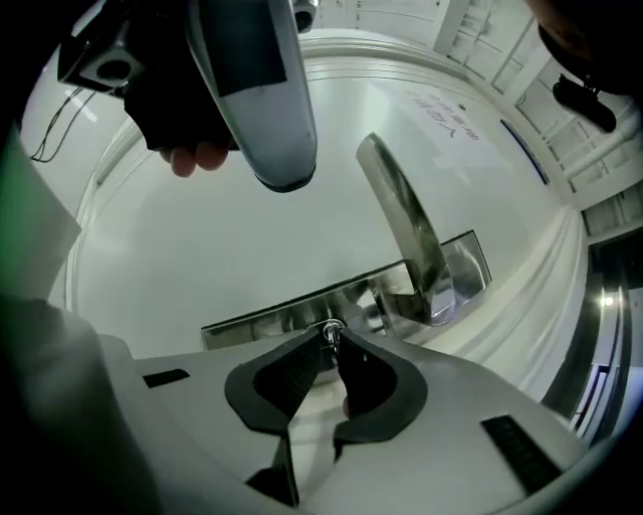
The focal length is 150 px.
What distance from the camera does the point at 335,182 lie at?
162 mm

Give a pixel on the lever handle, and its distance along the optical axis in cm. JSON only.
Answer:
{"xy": [402, 225], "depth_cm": 8.1}

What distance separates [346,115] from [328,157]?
0.108 m

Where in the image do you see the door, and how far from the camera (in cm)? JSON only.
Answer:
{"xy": [201, 261], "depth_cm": 14.8}

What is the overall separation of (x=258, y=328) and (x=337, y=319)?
0.236ft

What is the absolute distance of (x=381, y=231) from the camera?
0.147m

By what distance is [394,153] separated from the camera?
0.559 ft

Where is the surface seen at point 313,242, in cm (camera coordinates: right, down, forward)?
(-1.0, -1.3, 14.7)

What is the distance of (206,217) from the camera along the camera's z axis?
0.161 metres

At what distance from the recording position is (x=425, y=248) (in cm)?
7.2

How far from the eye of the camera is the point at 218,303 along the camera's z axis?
13.6 centimetres

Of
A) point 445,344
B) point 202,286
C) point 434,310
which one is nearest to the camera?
point 434,310

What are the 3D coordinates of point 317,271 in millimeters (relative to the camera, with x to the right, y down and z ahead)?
(-6, 14, 140)

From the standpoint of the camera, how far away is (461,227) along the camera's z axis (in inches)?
5.70

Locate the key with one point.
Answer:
(330,329)

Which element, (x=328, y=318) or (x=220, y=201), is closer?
(x=328, y=318)

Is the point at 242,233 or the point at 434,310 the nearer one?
the point at 434,310

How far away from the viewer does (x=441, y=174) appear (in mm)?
162

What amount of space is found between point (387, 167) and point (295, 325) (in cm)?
13.6

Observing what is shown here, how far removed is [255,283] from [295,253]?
49 millimetres

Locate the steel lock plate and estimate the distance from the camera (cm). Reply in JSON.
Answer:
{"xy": [267, 325], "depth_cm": 12.4}
